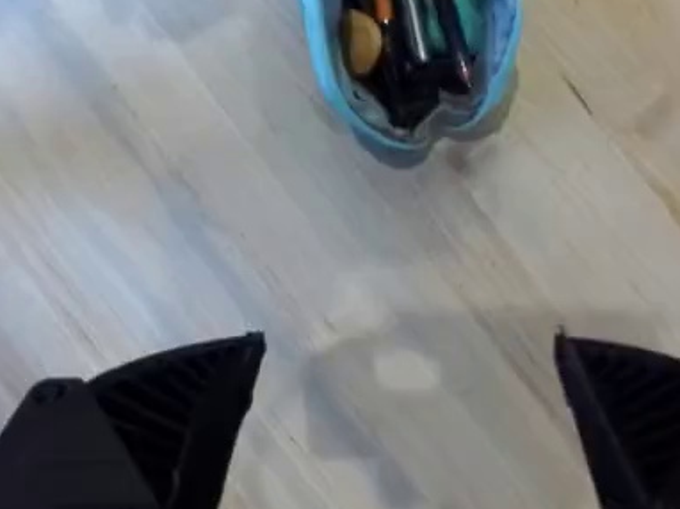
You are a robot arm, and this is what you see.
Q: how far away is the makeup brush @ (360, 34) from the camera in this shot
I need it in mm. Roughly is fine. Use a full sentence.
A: Measured from the camera, the makeup brush @ (360, 34) is 372 mm away.
